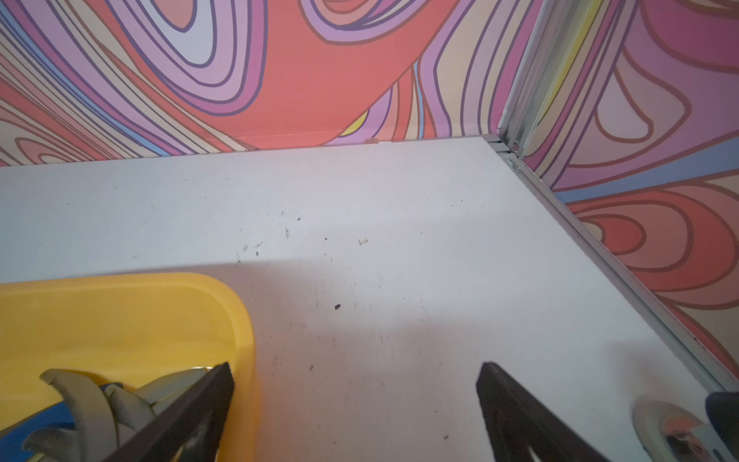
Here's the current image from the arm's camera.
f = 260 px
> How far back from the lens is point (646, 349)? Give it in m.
0.181
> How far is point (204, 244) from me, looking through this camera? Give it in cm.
25.1
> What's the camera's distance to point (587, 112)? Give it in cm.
31.1
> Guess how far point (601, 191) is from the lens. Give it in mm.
302
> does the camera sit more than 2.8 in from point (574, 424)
Yes
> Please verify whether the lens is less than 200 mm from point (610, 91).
No
